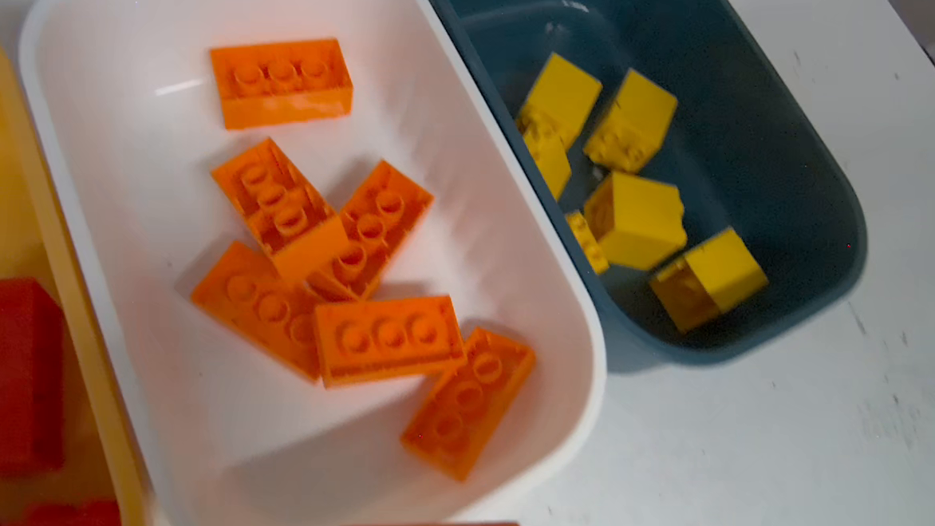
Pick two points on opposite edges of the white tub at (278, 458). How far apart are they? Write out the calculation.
Physical size: about 16.3 cm
Edges: (97, 319), (514, 158)
Size in the image = sqrt((514 - 97)^2 + (319 - 158)^2) = 447 px
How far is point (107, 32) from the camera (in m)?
0.225
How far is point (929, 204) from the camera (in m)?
0.377
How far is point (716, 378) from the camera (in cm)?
29.2
